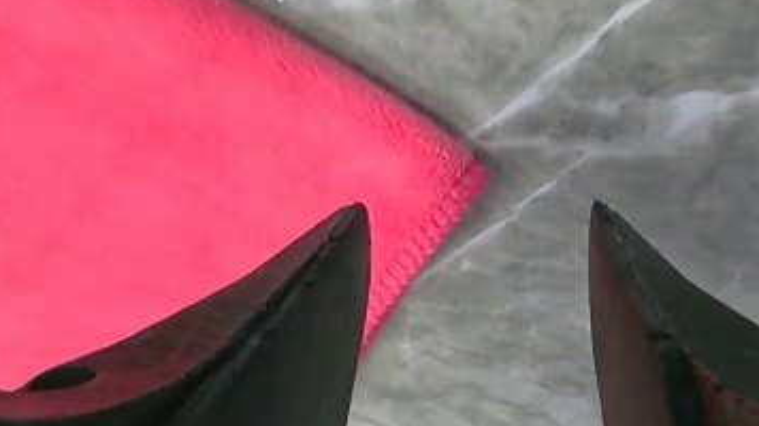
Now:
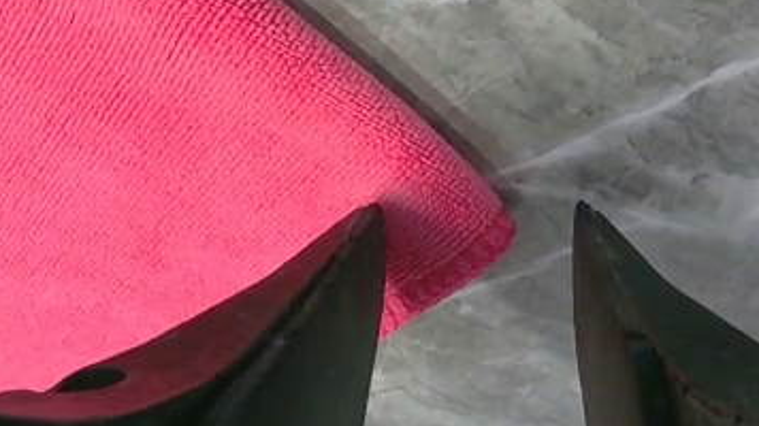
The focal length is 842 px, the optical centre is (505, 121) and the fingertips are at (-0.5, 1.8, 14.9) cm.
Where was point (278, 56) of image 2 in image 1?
[279, 67]
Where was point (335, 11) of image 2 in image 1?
[318, 28]
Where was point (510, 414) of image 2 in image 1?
[524, 358]
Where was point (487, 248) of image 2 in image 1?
[471, 201]
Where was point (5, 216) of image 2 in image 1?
[82, 250]
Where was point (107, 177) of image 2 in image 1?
[160, 200]
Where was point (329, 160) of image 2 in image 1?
[332, 146]
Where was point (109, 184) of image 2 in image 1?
[163, 205]
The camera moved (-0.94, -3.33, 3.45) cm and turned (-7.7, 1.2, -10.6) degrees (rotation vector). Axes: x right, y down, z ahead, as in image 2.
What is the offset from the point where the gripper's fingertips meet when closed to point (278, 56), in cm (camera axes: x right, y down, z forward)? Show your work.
Match in image 1: (279, 67)
Lens distortion: small
Without the rotation = (279, 67) rotated by (7.7, -1.2, 10.6) degrees = (280, -92)
Parallax in y = -92 - 56 = -148 px
Pixels from centre = -92 - 121 = -213 px
Depth = (focal length * move down - pixels from centre * move ahead) / parallax = (842 * (-3.33) - (-213) * 3.45) / (-148) = (-2803.86 - (-734.85)) / (-148) = -2069.01 / (-148) = 14.0 cm
Right of the camera = (x - centre x) * depth / focal length = (278 - 505) * 14.0 / 842 = -3.8 cm
Down from the camera = (y - centre y) * depth / focal length = (56 - 121) * 14.0 / 842 = -1.1 cm
Offset = (right, down, depth) - fingertips = (-3.8, -1.1, 14.0) - (-0.5, 1.8, 14.9) = (-3.3, -2.9, -0.9) cm
Is that point where the fingertips would close? no
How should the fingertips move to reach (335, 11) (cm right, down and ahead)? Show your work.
Match in image 1: (318, 28)
Lens distortion: small
Without the rotation = (318, 28) rotated by (7.7, -1.2, 10.6) degrees = (326, -125)
Parallax in y = -125 - 11 = -136 px
Pixels from centre = -125 - 121 = -246 px
Depth = (focal length * move down - pixels from centre * move ahead) / parallax = (842 * (-3.33) - (-246) * 3.45) / (-136) = (-2803.86 - (-848.7)) / (-136) = -1955.16 / (-136) = 14.4 cm
Right of the camera = (x - centre x) * depth / focal length = (335 - 505) * 14.4 / 842 = -2.9 cm
Down from the camera = (y - centre y) * depth / focal length = (11 - 121) * 14.4 / 842 = -1.9 cm
Offset = (right, down, depth) - fingertips = (-2.9, -1.9, 14.4) - (-0.5, 1.8, 14.9) = (-2.4, -3.7, -0.5) cm
Is that point where the fingertips would close? no
